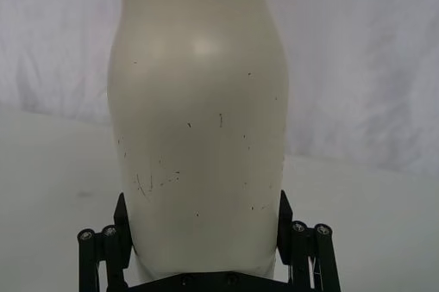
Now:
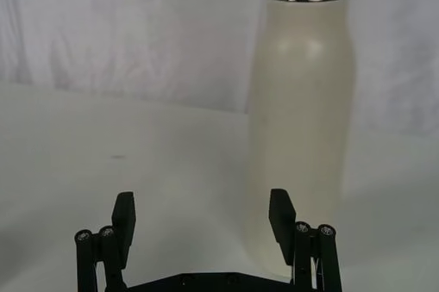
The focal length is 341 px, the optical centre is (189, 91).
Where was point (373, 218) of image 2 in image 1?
[351, 267]
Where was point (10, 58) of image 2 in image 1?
out of view
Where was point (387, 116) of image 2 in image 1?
[364, 146]
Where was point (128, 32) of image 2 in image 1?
[99, 52]
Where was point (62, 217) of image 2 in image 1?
[12, 269]
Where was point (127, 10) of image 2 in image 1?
[98, 30]
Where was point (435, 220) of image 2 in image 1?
[415, 270]
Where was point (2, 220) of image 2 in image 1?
out of view
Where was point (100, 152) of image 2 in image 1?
[62, 186]
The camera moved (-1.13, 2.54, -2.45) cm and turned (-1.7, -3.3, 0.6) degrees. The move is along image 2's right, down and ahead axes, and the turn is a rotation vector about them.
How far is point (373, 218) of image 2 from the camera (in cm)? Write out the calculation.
Match in image 1: (351, 267)
Lens distortion: small
Corrected for the turn = (351, 267) rotated by (1.7, 3.3, -0.6) degrees = (375, 258)
Parallax in y = 258 − 218 = 40 px
Pixels from centre = 258 − 91 = 167 px
Depth = (focal length × move down − pixels from centre × move ahead) / parallax = (341 × 2.54 − 167 × (-2.45)) / 40 = (866.14 − (-409.15)) / 40 = 1275.29 / 40 = 31.9 cm
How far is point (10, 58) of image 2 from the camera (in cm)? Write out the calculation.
Match in image 1: out of view, so can't triangulate
Estimated depth ≈ 76.5 cm
